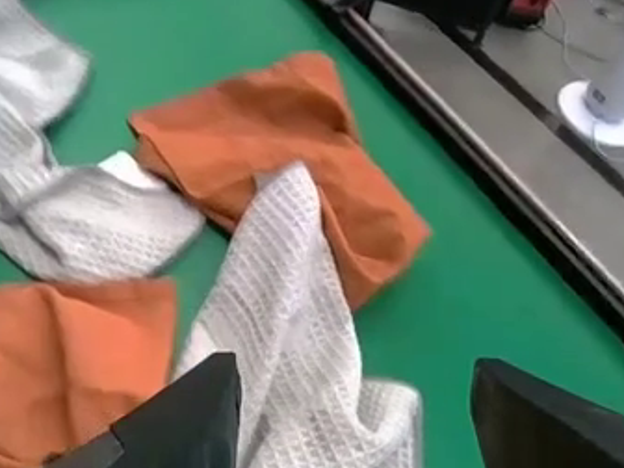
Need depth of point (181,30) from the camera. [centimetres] approx. 58.1 cm
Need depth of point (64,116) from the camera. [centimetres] approx. 49.0 cm
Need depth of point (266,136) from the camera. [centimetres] approx. 50.9 cm
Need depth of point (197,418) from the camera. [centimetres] approx. 7.7 cm
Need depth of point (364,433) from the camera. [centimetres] approx. 31.3 cm
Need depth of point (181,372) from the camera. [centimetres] approx. 36.3 cm
